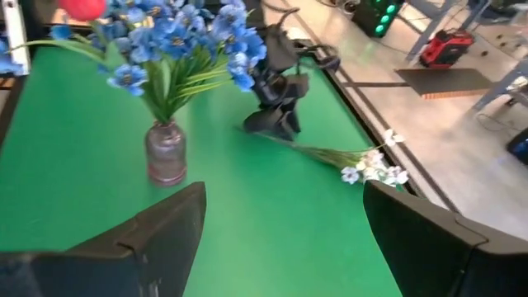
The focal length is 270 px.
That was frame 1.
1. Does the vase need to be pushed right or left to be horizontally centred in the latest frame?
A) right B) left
A)
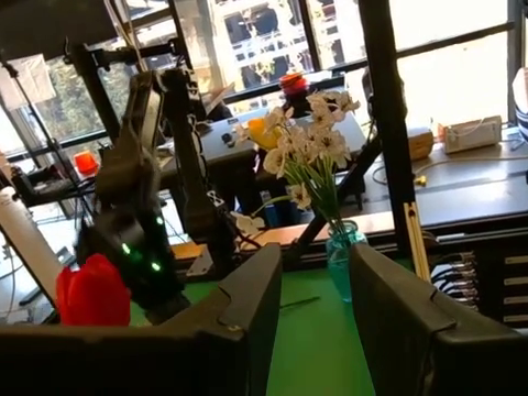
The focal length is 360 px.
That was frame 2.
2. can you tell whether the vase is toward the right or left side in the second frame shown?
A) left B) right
B)
